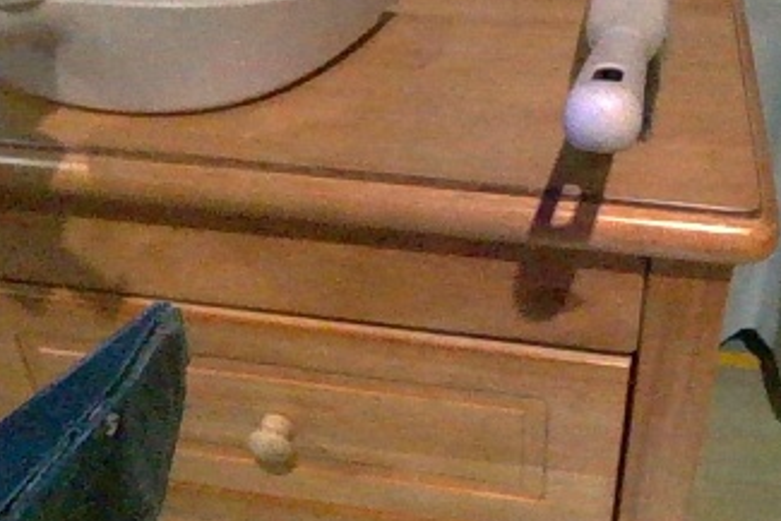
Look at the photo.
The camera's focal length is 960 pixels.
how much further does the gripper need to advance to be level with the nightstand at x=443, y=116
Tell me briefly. 32.2 centimeters from the fingertips.
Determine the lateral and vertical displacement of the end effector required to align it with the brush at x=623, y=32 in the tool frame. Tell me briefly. The gripper should go 4.8 centimeters right and 10.1 centimeters down.
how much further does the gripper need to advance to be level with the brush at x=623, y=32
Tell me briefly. 30.2 centimeters from the fingertips.
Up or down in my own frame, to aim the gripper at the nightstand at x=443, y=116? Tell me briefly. The gripper should go down.
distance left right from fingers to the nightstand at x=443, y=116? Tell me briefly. About 3.2 centimeters left.
